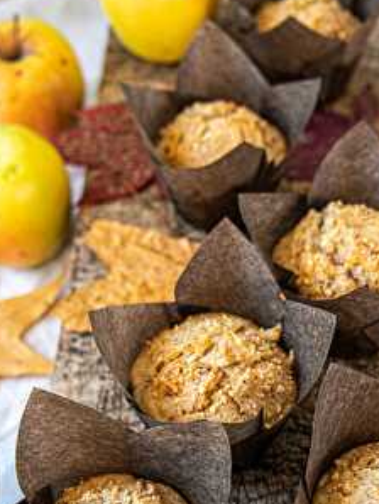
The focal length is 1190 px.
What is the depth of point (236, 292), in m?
0.509
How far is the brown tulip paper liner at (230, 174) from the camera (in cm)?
60.3
